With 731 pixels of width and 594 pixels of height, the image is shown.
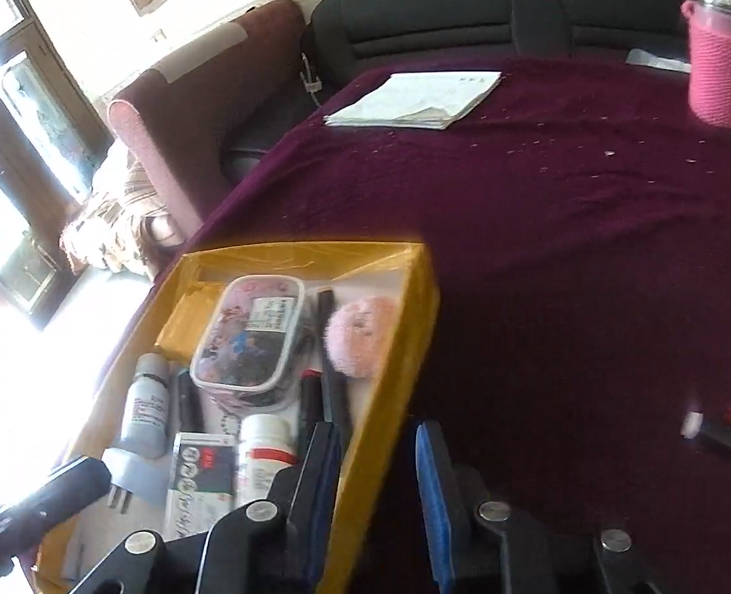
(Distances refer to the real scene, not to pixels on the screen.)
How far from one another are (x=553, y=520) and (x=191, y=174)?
4.514 ft

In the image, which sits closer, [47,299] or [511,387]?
[511,387]

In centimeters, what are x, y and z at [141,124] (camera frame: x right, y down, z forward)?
(-69.0, -54.8, 102.8)

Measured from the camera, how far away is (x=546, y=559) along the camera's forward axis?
0.182 ft

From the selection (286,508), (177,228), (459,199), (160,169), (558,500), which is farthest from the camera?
(177,228)

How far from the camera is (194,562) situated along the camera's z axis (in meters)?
0.063

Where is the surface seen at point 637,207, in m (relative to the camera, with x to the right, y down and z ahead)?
(0.210, -0.075, 0.258)

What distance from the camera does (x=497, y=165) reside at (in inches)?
13.49

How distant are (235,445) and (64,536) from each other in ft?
0.604

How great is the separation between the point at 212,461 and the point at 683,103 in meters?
0.584

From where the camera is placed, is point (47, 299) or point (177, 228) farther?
point (47, 299)

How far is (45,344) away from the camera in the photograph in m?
2.047

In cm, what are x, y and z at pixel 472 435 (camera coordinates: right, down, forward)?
(5.6, 7.2, 19.7)

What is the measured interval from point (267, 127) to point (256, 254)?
45.26 inches

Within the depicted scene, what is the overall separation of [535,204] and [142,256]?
167.4 centimetres

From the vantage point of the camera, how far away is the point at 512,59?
51.1cm

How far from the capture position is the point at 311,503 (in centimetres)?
8.2

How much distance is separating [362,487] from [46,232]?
3101 mm

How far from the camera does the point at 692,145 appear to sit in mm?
284

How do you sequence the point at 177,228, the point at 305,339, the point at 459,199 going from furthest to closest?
the point at 177,228 > the point at 459,199 > the point at 305,339

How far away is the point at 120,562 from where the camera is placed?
0.053m

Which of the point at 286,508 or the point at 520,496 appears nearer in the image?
the point at 286,508

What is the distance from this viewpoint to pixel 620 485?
15.1 centimetres
